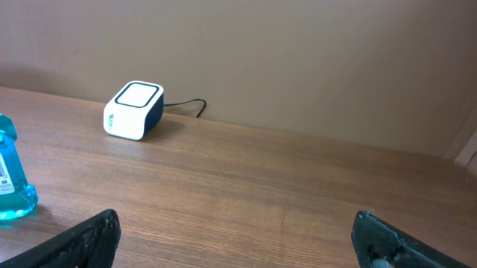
**Question:** Quick check: fingertips to the bottle, along the approach axis, how far?
a. 4.0in
b. 5.9in
**Answer:** b

**Question:** left/right distance from the fingertips to the bottle
a. 10.1in left
b. 10.1in right
**Answer:** a

